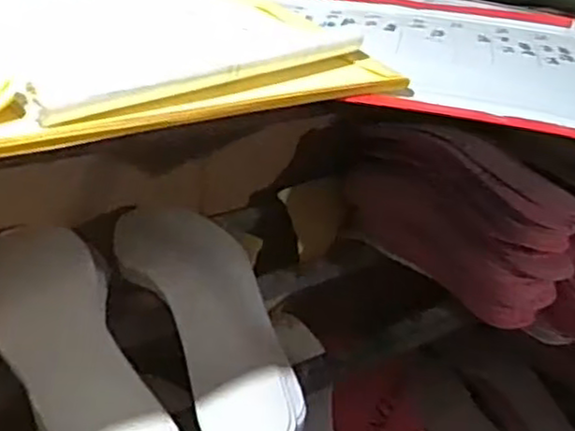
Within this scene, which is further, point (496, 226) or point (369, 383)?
point (369, 383)

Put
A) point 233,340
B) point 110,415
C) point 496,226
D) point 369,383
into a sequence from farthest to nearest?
1. point 369,383
2. point 496,226
3. point 233,340
4. point 110,415

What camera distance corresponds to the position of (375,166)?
68.9 cm

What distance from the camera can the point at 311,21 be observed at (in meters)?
0.499

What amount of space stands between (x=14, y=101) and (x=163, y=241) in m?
0.267

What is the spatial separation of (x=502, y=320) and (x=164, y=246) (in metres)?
0.267

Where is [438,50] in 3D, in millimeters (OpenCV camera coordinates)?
(104, -113, 470)

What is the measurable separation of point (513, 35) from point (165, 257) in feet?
1.038

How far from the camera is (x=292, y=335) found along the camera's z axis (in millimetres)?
640

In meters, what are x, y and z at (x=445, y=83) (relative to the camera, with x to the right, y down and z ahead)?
(0.101, -0.084, 0.438)

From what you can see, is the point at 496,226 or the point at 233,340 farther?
the point at 496,226

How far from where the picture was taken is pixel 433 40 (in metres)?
0.484

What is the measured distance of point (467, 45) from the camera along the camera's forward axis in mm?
479

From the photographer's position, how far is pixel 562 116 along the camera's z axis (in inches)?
15.66

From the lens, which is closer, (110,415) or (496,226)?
(110,415)

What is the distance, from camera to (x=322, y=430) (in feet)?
1.872

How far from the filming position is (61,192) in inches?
24.25

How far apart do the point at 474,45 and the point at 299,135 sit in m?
0.246

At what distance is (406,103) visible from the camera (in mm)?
391

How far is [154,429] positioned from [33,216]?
265 mm

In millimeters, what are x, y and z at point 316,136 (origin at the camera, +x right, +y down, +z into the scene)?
(30, -81, 705)

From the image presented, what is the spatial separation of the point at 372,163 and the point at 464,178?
145mm

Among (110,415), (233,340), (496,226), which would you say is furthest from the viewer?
(496,226)
